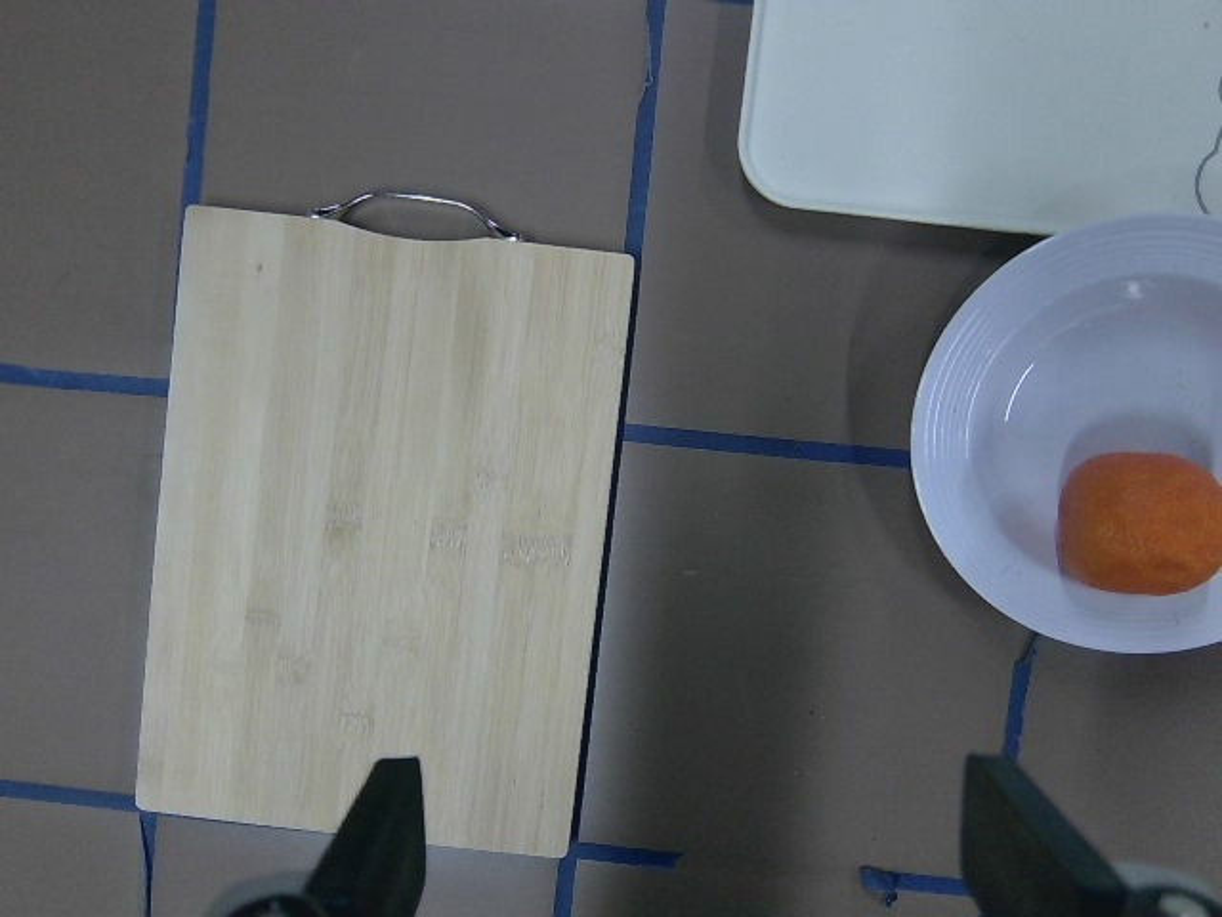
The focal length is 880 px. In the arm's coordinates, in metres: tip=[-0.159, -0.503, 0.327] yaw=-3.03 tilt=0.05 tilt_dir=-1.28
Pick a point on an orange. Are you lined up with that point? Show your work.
Orange: pixel (1138, 526)
Where the gripper would land: (644, 532)
Offset right in the image ~ 0.244 m
Offset up in the image ~ 0.008 m
Image right, in the arm's axes = (cos(yaw), sin(yaw)) = (cos(-3.03), sin(-3.03)) = (-0.994, -0.111)
Image up, in the arm's axes = (-sin(yaw), cos(yaw)) = (0.111, -0.994)
Move = offset right * image right + offset up * image up = 0.244 * (-0.994, -0.111) + 0.008 * (0.111, -0.994) = (-0.242, -0.035) m
New position = tip + move = (-0.159, -0.503) + (-0.242, -0.035) = (-0.401, -0.538) m
Distance to move = sqrt((-0.242)**2 + (-0.035)**2) = 0.245 m
Lined up (within 0.02 m)? 0.245 >= 0.02, so no
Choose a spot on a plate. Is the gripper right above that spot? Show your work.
Plate: pixel (1083, 352)
Where the gripper would land: (644, 532)
Offset right in the image ~ 0.237 m
Offset up in the image ~ 0.096 m
Image right, in the arm's axes = (cos(yaw), sin(yaw)) = (cos(-3.03), sin(-3.03)) = (-0.994, -0.111)
Image up, in the arm's axes = (-sin(yaw), cos(yaw)) = (0.111, -0.994)
Move = offset right * image right + offset up * image up = 0.237 * (-0.994, -0.111) + 0.096 * (0.111, -0.994) = (-0.225, -0.122) m
New position = tip + move = (-0.159, -0.503) + (-0.225, -0.122) = (-0.384, -0.625) m
Distance to move = sqrt((-0.225)**2 + (-0.122)**2) = 0.256 m
Lined up (within 0.02 m)? 0.256 >= 0.02, so no
